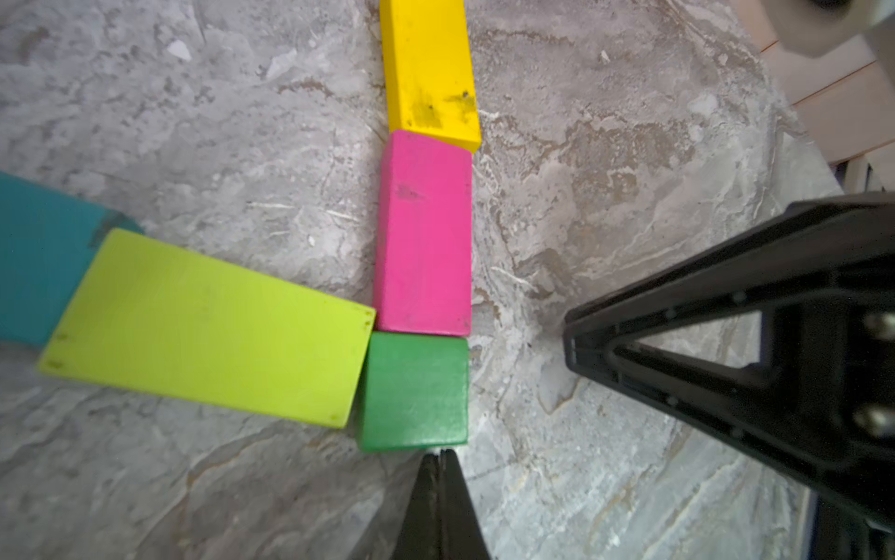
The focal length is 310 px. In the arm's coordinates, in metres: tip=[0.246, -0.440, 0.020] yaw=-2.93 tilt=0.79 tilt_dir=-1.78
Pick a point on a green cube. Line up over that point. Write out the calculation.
Green cube: pixel (414, 391)
Spot straight below the gripper: (434, 460)
Error right in the image ≈ -0.013 m
Error up in the image ≈ 0.021 m
Image right, in the arm's axes = (cos(yaw), sin(yaw)) = (cos(-2.93), sin(-2.93)) = (-0.978, -0.210)
Image up, in the arm's axes = (-sin(yaw), cos(yaw)) = (0.210, -0.978)
Move = error right × image right + error up × image up = -0.013 × (-0.978, -0.210) + 0.021 × (0.210, -0.978) = (0.017, -0.018) m
Target = tip + move = (0.246, -0.440) + (0.017, -0.018) = (0.263, -0.458) m
Length of the move = √(0.017² + (-0.018)²) = 0.025 m
Lined up already (within 0.02 m)? 0.025 ≥ 0.02, so no
